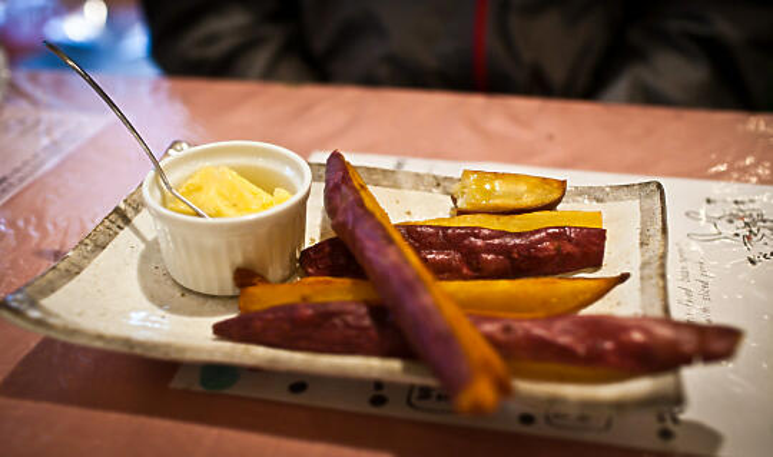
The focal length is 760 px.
The physical length of the orange sweet potato flesh at (460, 291) comes to roughly 14.4 cm.
The camera is separated from the metal spoon by 32.1 cm.
The depth of the orange sweet potato flesh at (460, 291) is 28.8 cm.
From the lens, the white ramekin is about 30.2 cm away.
Judging true size, the larger of the fried sweet potato wedge at (506, 335) and the honey butter is the fried sweet potato wedge.
The true width of the white ramekin is 6.9 cm.
